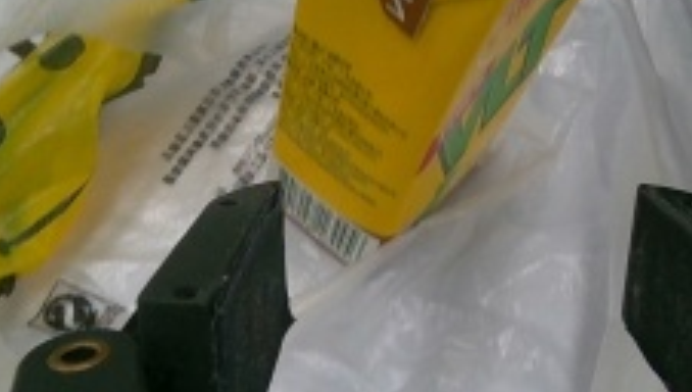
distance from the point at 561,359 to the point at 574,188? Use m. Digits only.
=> 0.062
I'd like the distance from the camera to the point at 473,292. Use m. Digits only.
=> 0.194
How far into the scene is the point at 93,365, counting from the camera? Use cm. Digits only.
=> 6.8
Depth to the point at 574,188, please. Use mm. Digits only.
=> 221
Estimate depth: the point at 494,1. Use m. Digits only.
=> 0.112
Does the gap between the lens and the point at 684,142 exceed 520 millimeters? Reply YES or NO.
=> NO
